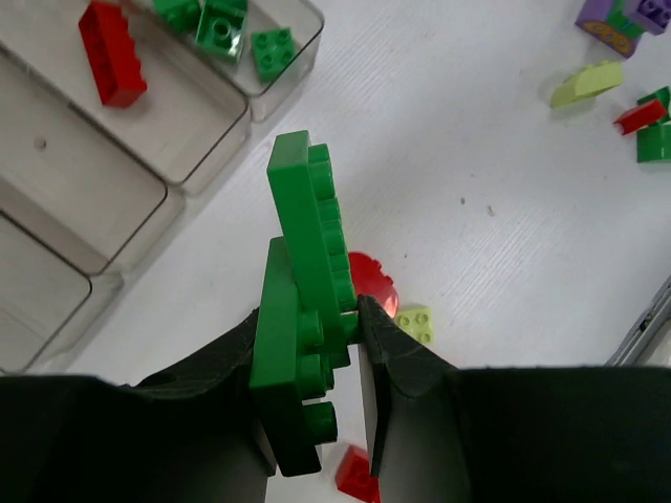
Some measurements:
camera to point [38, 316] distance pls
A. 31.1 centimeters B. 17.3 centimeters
A.
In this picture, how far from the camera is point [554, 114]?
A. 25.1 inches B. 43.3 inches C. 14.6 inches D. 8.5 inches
C.
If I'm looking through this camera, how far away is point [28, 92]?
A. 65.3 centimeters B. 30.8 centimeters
B.
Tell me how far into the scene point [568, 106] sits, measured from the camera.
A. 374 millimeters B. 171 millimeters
A.
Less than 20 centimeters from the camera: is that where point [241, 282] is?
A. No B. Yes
A.
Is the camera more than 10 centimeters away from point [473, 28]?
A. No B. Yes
B.
